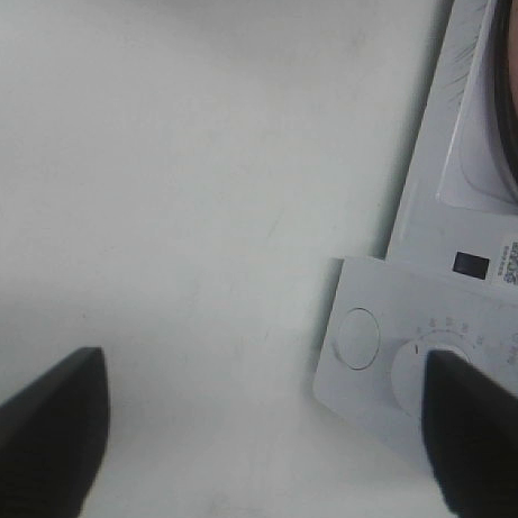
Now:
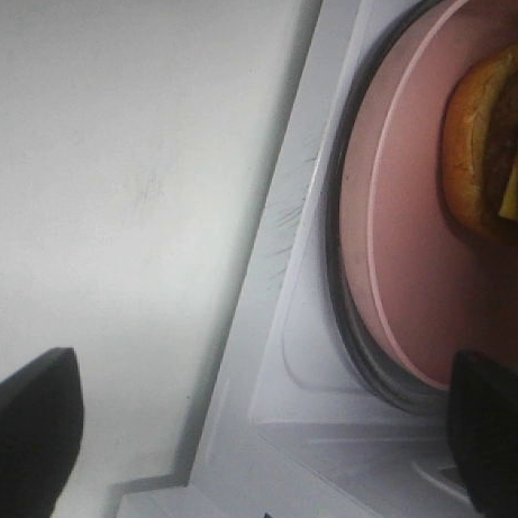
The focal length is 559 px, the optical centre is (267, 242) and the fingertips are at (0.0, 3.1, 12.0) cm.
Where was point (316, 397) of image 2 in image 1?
[483, 198]
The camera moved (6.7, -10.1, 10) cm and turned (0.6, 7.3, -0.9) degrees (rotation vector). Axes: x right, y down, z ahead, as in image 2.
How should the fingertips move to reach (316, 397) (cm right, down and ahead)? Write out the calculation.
In image 1: (483, 198)
Lens distortion: small
With the camera's turn undone = (483, 198) rotated by (-0.6, -7.3, 0.9) degrees = (405, 208)
Parallax in y = 208 - 397 = -189 px
Pixels from centre = 208 - 242 = -34 px
Depth = (focal length × move down - pixels from centre × move ahead) / parallax = (559 × (-10.1) - (-34) × 10) / (-189) = (-5645.9 - (-340)) / (-189) = -5305.9 / (-189) = 28.1 cm
Right of the camera = (x - centre x) × depth / focal length = (316 - 267) × 28.1 / 559 = 2.5 cm
Down from the camera = (y - centre y) × depth / focal length = (397 - 242) × 28.1 / 559 = 7.8 cm
Offset = (right, down, depth) - fingertips = (2.5, 7.8, 28.1) - (0.0, 3.1, 12.0) = (2.5, 4.7, 16.1) cm
Between the fingers? no
